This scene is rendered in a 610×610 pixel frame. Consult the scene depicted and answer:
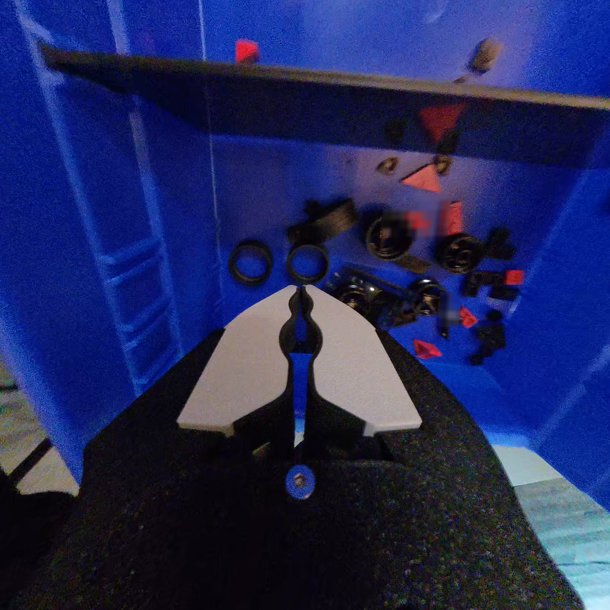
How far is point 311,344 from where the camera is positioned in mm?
109

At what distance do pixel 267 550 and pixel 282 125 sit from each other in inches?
4.71

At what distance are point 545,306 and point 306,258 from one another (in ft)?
0.447

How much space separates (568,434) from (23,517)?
340 mm

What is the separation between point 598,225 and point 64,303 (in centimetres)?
20.9

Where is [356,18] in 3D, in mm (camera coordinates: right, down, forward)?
(21, -115, 102)

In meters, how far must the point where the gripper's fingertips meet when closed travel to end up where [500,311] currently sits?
0.127

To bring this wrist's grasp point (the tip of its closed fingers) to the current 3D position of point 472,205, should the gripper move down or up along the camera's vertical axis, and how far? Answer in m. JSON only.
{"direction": "up", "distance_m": 0.043}

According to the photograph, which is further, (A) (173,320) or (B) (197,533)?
(A) (173,320)

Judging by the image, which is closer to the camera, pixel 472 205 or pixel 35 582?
pixel 35 582

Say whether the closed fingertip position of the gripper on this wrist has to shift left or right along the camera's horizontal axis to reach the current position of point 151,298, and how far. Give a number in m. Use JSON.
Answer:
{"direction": "left", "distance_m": 0.056}

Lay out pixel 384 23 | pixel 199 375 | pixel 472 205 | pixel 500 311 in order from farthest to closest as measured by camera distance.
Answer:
1. pixel 500 311
2. pixel 472 205
3. pixel 384 23
4. pixel 199 375

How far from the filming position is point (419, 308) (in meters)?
0.152

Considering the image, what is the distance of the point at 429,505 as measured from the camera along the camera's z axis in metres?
0.047

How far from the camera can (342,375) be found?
77 millimetres

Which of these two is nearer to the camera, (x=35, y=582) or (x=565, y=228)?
(x=35, y=582)

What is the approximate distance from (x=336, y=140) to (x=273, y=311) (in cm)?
8.2

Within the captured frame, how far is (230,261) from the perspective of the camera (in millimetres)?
142

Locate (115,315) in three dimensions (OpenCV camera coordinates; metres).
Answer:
(-0.060, 0.003, 0.080)

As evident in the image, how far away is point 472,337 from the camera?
0.172m

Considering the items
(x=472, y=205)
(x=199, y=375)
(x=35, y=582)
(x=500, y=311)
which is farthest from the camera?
(x=500, y=311)

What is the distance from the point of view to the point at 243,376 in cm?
7.6

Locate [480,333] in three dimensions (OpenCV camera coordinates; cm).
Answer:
(11.3, 1.8, 16.4)

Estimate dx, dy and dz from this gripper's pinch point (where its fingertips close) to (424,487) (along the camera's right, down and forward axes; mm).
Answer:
(25, 44, -95)

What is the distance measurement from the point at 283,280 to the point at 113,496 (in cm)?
12.1

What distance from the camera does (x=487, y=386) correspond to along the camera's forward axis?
16.8 centimetres

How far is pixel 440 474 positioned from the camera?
0.055m
